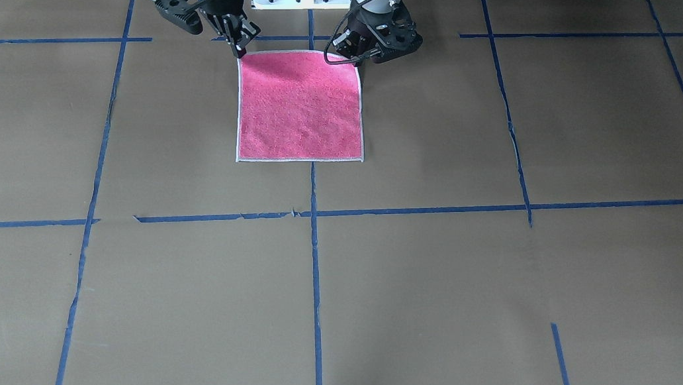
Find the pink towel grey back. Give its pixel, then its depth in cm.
(293, 105), 92.3 cm
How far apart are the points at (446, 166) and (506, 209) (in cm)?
13.6
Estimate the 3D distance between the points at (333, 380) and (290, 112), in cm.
49.3
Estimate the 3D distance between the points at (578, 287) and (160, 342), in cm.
71.2
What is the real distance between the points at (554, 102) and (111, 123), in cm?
89.8
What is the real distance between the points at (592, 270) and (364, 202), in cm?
42.3
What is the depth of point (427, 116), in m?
0.926
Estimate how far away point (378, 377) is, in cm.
72.8
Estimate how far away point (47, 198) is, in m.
0.821
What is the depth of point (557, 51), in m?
1.012
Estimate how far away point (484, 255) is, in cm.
81.4
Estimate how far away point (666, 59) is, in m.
1.014
